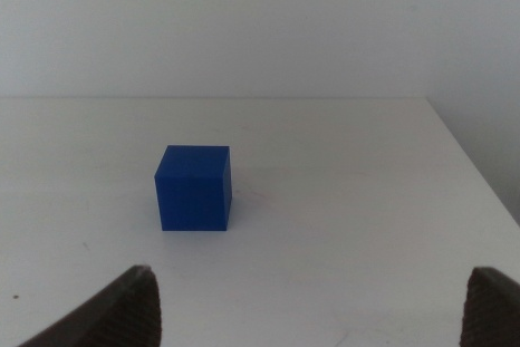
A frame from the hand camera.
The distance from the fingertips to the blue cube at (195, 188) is 11.0 inches.
